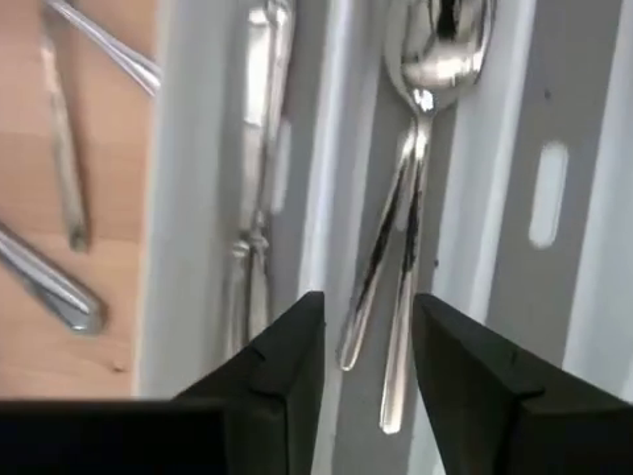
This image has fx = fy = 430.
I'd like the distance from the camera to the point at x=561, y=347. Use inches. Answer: 7.2
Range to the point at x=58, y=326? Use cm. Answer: 22.0
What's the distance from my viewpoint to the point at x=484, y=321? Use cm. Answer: 18.8
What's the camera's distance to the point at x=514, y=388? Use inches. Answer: 2.4
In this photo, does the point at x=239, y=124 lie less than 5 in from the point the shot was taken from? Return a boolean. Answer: false
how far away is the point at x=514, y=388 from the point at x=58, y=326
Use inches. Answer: 8.9
